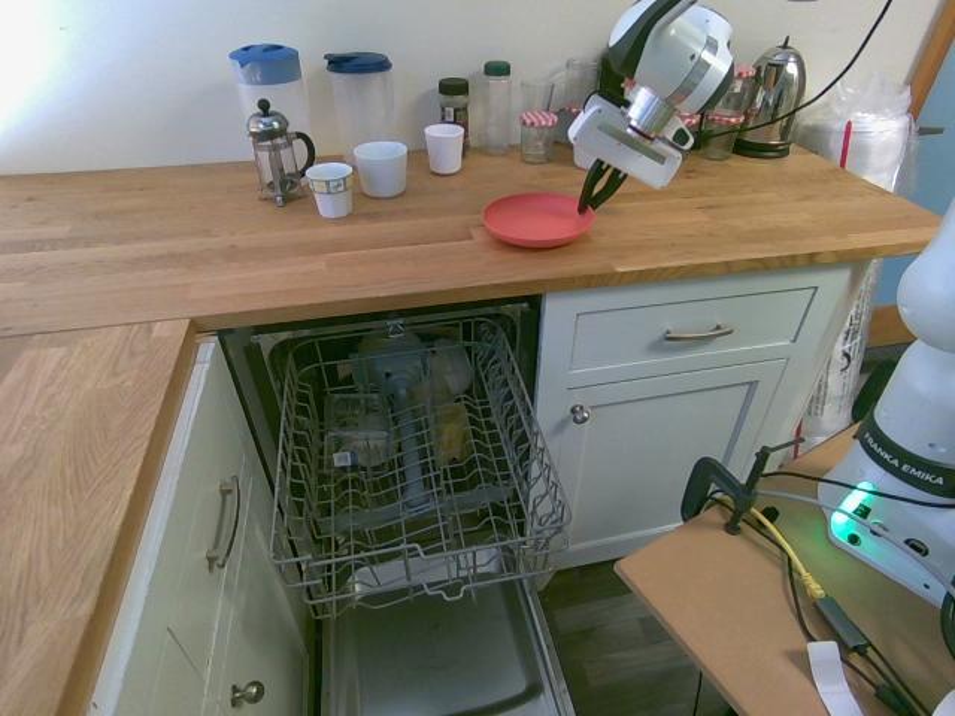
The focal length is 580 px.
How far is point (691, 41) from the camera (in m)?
0.776
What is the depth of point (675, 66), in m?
0.785
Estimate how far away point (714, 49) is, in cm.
78.2
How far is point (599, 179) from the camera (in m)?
0.995
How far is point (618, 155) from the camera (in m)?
0.965
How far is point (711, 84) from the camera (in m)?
0.792
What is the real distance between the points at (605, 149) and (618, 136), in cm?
2.9
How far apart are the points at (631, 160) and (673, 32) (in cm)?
22.6
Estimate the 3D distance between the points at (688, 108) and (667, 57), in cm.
8.3
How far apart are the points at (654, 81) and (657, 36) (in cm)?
6.0
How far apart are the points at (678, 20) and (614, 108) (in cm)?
16.8
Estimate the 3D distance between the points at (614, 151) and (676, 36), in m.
0.210
